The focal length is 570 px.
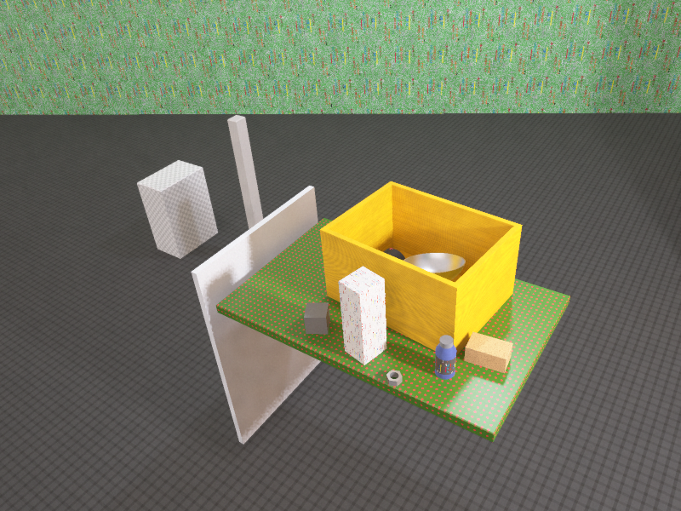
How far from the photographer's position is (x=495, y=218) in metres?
1.439

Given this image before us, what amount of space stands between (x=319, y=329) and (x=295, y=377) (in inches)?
29.36

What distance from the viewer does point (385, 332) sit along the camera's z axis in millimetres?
1370

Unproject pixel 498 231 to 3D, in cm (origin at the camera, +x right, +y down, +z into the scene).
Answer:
(39.8, -6.1, 144.7)

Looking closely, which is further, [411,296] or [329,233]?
[329,233]

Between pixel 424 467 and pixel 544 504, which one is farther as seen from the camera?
pixel 424 467

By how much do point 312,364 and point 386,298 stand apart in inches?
35.14

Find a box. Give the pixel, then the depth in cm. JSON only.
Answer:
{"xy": [488, 352], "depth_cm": 131.0}

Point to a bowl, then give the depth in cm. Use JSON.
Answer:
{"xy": [438, 263], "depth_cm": 153.7}

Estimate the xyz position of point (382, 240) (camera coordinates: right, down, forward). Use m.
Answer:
(0.123, -0.044, 1.681)

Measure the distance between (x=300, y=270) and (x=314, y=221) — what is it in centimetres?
29.9

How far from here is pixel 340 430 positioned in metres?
1.994

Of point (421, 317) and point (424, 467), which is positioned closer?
point (421, 317)

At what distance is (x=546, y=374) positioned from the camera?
2130mm

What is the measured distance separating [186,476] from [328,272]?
90.9 centimetres

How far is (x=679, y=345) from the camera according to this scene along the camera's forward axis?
2198mm

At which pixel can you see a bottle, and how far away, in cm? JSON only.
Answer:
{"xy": [445, 358], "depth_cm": 127.4}

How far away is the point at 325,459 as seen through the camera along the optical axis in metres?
1.905

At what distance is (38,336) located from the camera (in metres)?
2.500

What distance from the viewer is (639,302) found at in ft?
7.889
